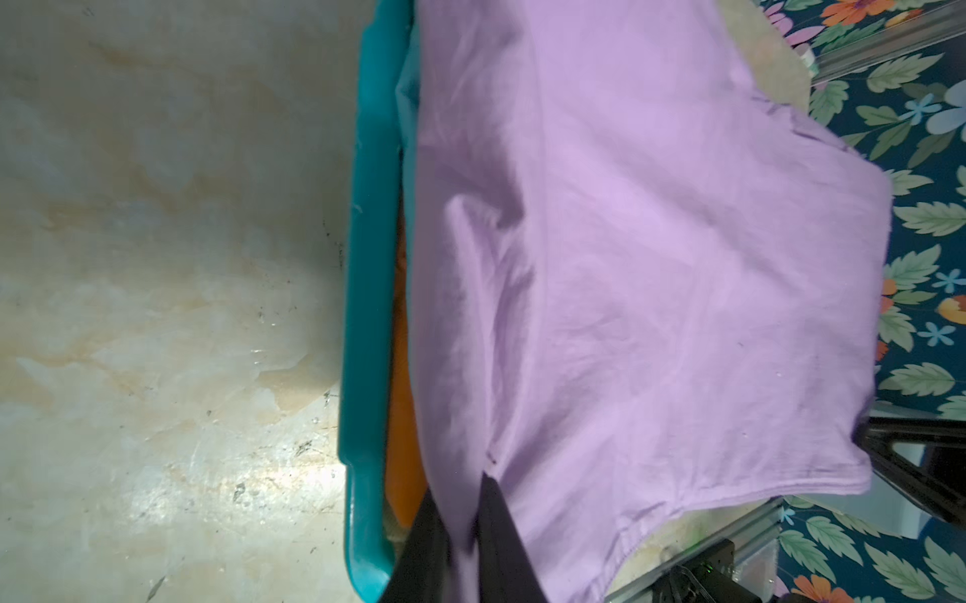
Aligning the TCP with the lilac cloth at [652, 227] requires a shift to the right.
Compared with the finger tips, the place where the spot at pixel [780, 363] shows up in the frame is higher.
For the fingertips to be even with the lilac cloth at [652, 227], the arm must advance 3.7 in.
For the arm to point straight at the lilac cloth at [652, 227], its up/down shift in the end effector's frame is 1.8 in up.
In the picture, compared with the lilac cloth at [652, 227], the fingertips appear lower.
